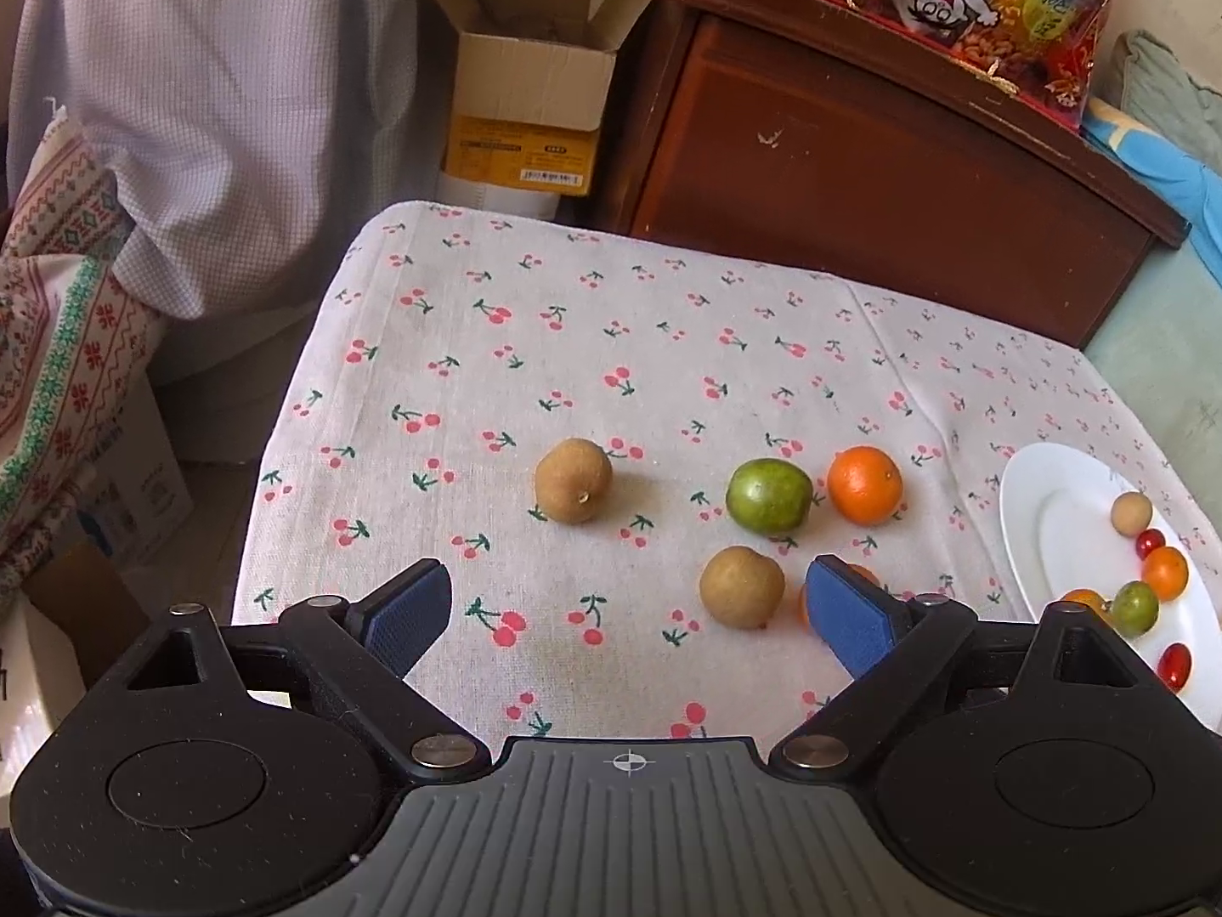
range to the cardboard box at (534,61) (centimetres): 43.7
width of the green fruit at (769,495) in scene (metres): 0.030
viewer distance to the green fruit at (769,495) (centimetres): 22.1
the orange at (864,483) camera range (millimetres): 242
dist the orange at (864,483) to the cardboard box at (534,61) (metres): 0.399
